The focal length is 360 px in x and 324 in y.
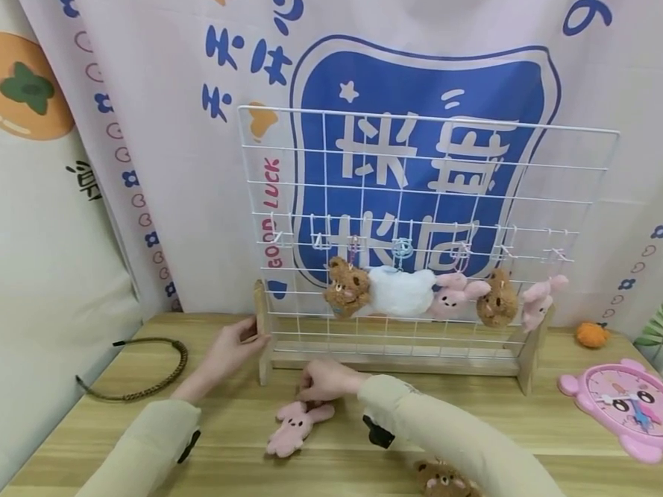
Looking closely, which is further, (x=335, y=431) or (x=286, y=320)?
(x=286, y=320)

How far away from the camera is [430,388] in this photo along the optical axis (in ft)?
1.972

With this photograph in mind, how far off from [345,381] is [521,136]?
476 mm

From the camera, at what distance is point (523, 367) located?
0.589m

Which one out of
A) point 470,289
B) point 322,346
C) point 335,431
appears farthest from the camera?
point 322,346

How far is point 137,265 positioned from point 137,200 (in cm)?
13.3

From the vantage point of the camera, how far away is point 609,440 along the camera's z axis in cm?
49.4

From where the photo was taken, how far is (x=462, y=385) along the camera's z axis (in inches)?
23.70

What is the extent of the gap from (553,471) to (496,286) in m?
0.286

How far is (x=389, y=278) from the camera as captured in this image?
502 millimetres

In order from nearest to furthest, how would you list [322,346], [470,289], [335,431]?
1. [470,289]
2. [335,431]
3. [322,346]

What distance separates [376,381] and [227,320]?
40.8 cm

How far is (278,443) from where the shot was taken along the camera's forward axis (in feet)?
1.627

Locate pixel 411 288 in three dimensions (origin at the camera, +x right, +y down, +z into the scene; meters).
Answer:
(0.113, 0.062, 0.493)

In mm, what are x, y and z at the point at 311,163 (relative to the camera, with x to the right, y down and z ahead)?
(-31, -151, 583)

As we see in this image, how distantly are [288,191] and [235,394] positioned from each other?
37.6 cm

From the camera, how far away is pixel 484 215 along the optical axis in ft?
1.994

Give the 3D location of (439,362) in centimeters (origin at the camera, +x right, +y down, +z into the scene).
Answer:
(19.3, 22.8, 62.1)

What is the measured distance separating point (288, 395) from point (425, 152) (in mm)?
489

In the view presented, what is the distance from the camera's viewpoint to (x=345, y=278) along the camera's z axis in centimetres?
50.4

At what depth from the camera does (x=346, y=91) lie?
512mm

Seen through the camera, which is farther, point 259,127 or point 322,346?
point 322,346

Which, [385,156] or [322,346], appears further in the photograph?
[322,346]
